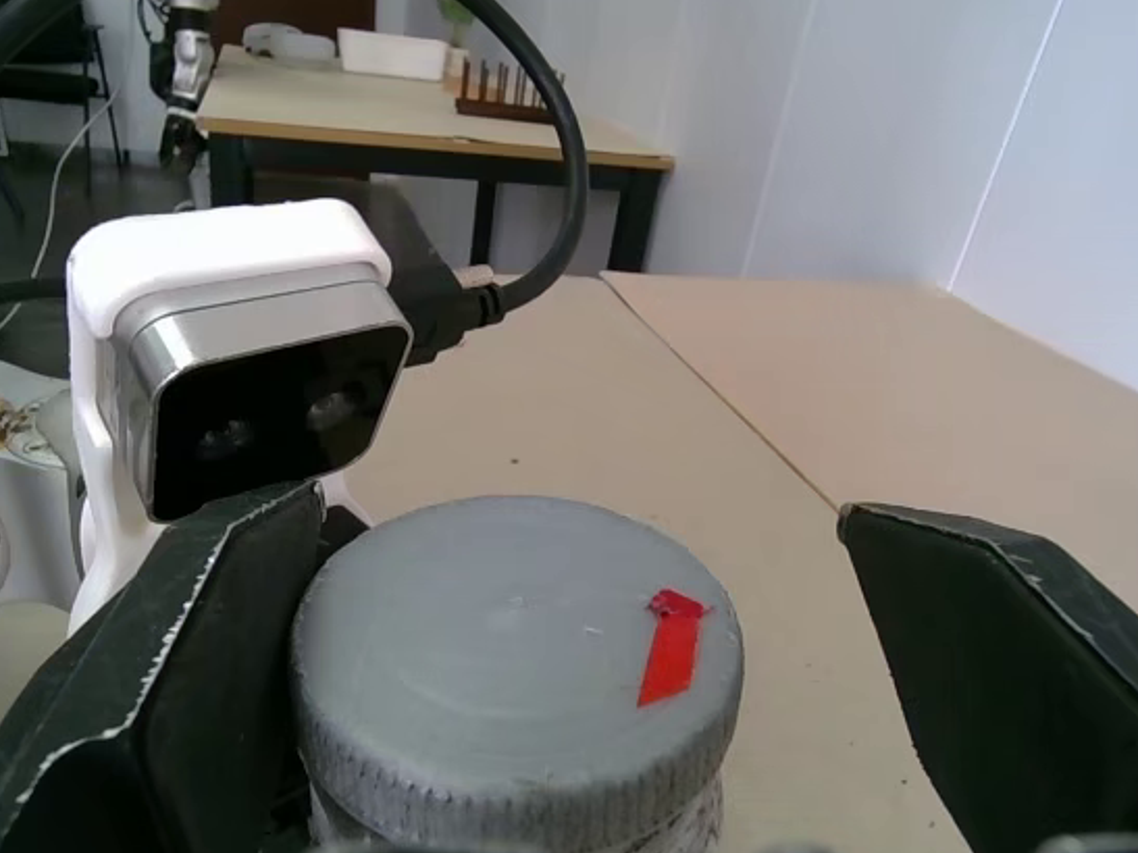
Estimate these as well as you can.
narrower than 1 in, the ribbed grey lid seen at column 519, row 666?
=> no
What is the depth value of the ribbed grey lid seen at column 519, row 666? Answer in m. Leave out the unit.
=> 0.075
